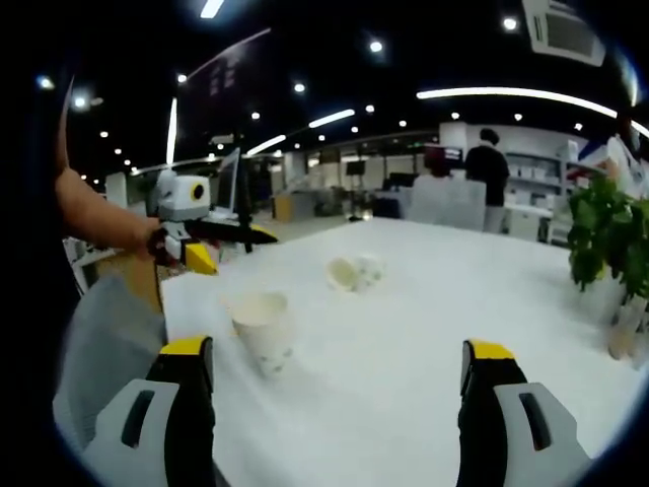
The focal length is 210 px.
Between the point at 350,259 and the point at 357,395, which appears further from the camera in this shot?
the point at 350,259

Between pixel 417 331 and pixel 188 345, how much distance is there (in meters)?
0.33

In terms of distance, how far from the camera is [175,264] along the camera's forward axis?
26.5 cm

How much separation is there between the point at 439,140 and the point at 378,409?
5713 millimetres

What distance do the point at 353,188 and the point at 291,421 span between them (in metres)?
5.76

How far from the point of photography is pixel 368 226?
1.11m

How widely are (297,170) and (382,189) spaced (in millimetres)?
2324

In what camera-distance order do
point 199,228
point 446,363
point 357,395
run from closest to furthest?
point 357,395 → point 446,363 → point 199,228

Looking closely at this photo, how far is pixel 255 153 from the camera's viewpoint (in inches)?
208.17

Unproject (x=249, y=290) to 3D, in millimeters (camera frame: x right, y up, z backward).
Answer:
(-206, -108, -488)

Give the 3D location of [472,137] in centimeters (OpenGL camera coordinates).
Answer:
(321.6, 254.9, -379.4)

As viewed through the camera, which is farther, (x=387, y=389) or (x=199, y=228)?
(x=199, y=228)

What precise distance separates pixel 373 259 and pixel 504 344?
303mm

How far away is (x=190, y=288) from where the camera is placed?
49.3 centimetres

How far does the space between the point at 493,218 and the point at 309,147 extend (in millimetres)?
4871

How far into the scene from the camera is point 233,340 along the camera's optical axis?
1.027 ft

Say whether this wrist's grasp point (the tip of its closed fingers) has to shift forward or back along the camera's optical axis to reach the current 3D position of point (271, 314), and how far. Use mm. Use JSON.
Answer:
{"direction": "forward", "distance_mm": 124}

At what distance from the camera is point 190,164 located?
4.98 m

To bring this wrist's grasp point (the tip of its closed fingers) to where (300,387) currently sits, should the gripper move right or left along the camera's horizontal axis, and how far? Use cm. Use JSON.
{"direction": "left", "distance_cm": 5.4}

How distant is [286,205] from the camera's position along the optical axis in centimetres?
539.6

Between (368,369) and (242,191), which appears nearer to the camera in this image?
(368,369)

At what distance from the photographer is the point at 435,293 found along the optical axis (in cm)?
42.6

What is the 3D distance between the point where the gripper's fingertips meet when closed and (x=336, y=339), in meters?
0.21

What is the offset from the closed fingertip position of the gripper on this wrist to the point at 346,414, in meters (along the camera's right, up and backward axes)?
(0.002, -0.133, -0.059)

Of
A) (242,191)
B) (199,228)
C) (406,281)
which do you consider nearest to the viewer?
(199,228)

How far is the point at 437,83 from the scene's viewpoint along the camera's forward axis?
2637mm

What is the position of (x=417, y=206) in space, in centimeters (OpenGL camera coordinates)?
(48.6, 23.4, -118.2)
